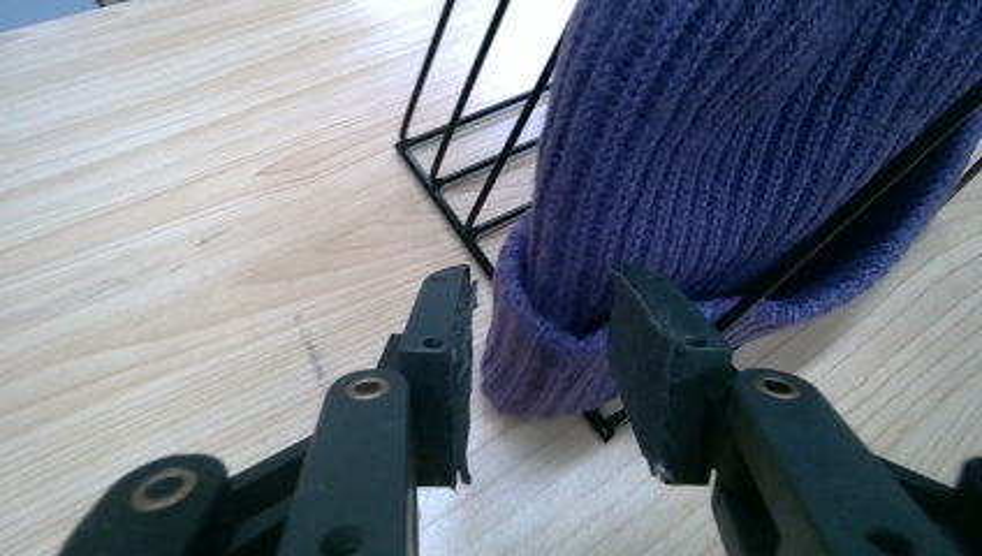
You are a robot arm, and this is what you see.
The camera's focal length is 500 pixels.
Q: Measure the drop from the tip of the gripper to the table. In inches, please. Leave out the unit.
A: 3
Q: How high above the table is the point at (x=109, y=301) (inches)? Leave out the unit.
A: 0
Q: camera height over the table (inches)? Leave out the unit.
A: 7
